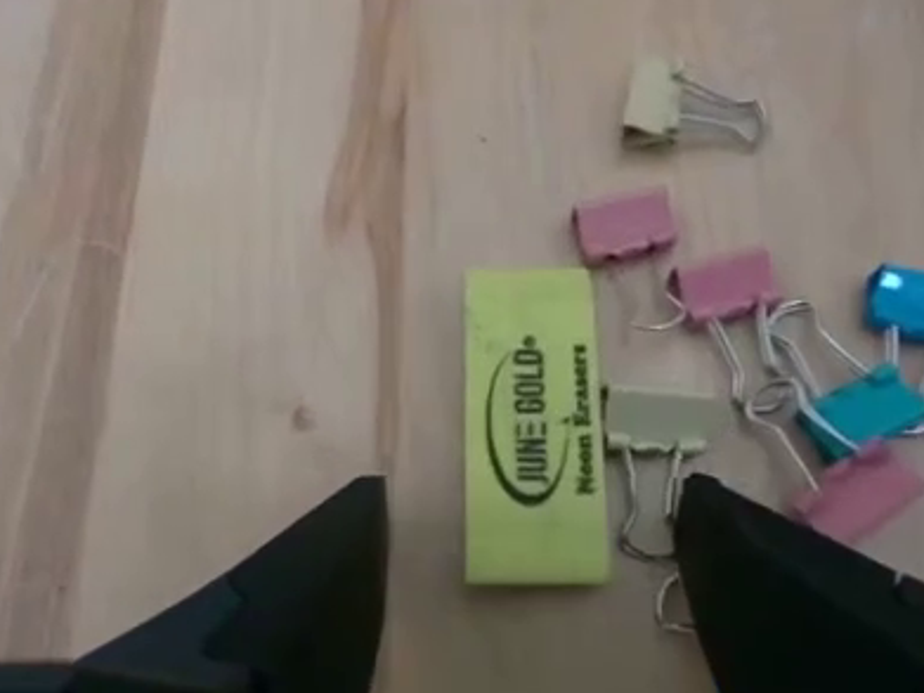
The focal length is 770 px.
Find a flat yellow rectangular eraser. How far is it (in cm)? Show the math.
Location: (535, 455)
Edge pixels: (536, 270), (536, 585)
Size in the image = 585 - 270 = 315 px
Real size ~ 4.9 cm
Depth = focal length * real size / size in the image = 770 * 4.9 / 315 = 12.0 cm
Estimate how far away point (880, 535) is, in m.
0.11
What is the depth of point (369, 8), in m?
0.14
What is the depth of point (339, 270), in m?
0.13
